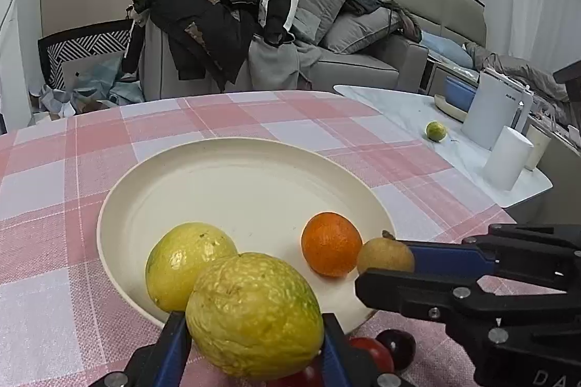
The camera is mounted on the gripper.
[INFO] the large bumpy yellow-green citrus @ column 253, row 315 grip opening: 4.3 centimeters
[INFO] the large bumpy yellow-green citrus @ column 253, row 315 vs the dark purple small fruit @ column 400, row 343 closest: the large bumpy yellow-green citrus
[INFO] viewer distance to the smoother yellow round fruit @ column 176, row 261: 13.9 centimeters
